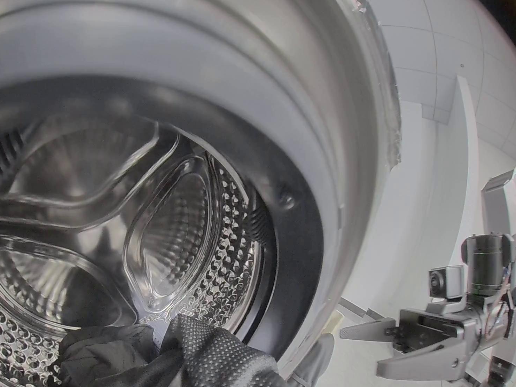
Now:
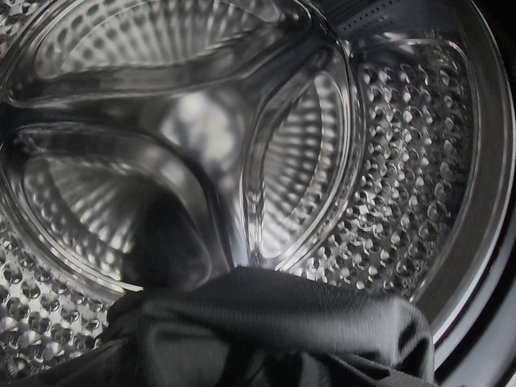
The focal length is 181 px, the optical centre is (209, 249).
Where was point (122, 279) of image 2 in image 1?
[62, 323]
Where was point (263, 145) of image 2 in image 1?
[139, 241]
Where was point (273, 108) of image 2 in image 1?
[144, 217]
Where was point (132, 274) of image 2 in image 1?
[68, 318]
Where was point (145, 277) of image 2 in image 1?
[78, 320]
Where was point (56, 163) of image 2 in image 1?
[12, 254]
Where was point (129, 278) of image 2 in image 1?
[66, 322]
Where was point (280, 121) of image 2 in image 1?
[149, 223]
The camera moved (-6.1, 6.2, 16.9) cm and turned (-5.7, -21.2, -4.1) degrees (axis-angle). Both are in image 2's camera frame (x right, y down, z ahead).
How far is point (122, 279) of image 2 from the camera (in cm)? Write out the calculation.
Same point in image 1: (62, 323)
Lens distortion: too large to triangulate
Depth by eye ≈ 25.8 cm
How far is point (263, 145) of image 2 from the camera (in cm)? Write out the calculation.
Same point in image 1: (139, 241)
Lens distortion: too large to triangulate
Depth by eye ≈ 17.6 cm
